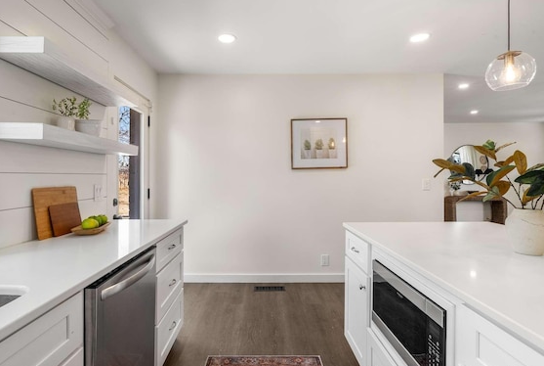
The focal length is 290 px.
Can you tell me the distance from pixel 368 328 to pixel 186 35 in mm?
2580

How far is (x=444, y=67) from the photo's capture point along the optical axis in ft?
10.5

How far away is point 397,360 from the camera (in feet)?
4.12

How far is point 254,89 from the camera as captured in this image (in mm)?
3360

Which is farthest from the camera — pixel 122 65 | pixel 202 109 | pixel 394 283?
pixel 202 109

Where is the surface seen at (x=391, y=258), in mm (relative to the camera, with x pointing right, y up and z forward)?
(567, -362, 1383)

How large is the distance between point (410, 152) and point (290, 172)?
4.74 ft

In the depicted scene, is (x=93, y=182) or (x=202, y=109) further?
(x=202, y=109)

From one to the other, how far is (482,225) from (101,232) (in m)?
2.51

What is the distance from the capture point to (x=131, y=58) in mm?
2648

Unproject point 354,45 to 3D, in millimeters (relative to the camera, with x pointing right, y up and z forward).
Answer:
(754, 1268, 2668)

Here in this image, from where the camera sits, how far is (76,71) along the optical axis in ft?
4.90

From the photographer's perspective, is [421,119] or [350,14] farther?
[421,119]

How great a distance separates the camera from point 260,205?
3.36m

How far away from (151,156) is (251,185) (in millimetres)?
1184

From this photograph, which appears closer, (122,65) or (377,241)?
(377,241)

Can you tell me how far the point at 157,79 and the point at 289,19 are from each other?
1853mm

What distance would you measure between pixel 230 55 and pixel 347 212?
2154 mm

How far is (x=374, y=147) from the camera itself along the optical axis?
3.43 metres

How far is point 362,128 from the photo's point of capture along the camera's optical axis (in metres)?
3.42

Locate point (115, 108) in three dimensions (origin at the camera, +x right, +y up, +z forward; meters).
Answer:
(-1.35, 0.64, 2.42)

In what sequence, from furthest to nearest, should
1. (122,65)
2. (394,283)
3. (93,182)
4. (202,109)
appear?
(202,109), (122,65), (93,182), (394,283)

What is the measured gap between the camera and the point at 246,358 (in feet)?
6.43
